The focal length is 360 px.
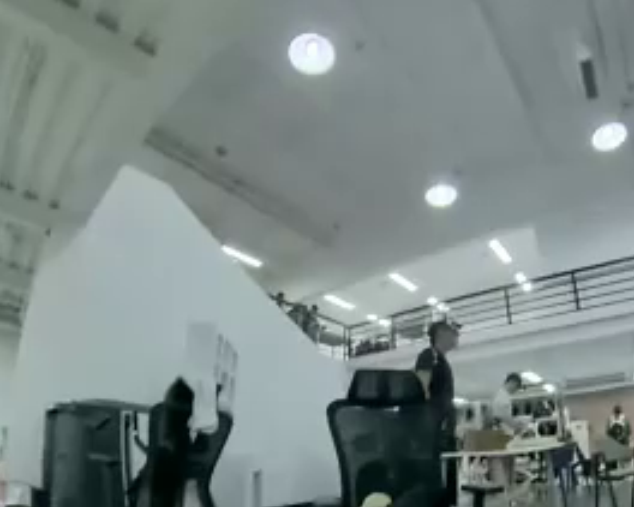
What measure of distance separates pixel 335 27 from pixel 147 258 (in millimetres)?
3749

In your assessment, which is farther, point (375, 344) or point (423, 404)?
point (375, 344)

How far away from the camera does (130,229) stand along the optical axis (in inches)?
143.55

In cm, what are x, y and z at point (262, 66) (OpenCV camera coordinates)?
(-89.5, -277.8, 562.6)

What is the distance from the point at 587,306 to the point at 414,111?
14.114 ft

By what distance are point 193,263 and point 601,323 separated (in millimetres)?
5790

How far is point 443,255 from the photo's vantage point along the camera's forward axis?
301.69 inches

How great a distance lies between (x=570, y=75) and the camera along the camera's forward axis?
4170 millimetres

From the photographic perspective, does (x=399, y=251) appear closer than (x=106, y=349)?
No

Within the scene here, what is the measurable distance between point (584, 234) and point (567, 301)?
134.6 centimetres

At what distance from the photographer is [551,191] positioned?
5825mm

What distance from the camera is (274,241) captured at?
29.675ft

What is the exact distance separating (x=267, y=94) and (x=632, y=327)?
677.9 centimetres

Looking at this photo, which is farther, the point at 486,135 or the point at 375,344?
the point at 375,344

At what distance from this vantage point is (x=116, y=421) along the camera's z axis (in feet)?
7.160

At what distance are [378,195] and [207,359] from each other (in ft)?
16.819

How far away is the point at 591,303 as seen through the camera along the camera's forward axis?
189.44 inches

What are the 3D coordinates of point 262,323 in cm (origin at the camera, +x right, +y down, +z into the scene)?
(-72.0, 87.9, 485.1)

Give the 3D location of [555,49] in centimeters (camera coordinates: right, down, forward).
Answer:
(293.1, -299.8, 415.2)

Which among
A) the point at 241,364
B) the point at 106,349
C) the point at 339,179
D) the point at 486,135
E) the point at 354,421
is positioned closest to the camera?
the point at 354,421

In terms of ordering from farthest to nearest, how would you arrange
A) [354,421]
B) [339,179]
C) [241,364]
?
[339,179] → [241,364] → [354,421]

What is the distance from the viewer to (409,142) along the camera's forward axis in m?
6.302

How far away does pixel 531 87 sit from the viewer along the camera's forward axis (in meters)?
4.860
